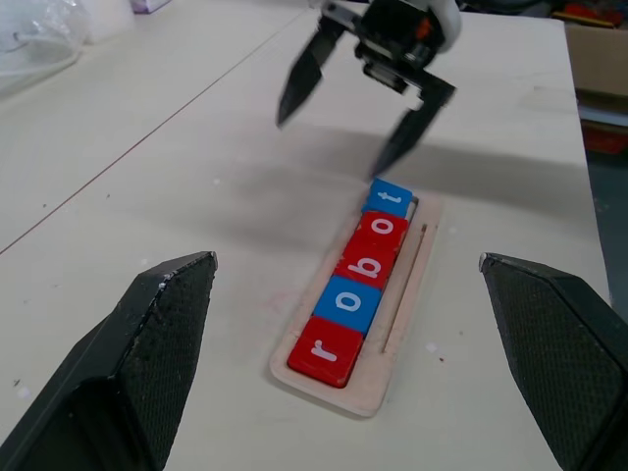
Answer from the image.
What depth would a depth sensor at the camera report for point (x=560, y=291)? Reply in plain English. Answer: The picture puts point (x=560, y=291) at a depth of 7.2 centimetres.
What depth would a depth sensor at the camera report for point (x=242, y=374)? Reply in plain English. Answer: The picture puts point (x=242, y=374) at a depth of 18.8 centimetres.
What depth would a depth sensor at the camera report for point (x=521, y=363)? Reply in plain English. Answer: The picture puts point (x=521, y=363) at a depth of 8.3 centimetres.
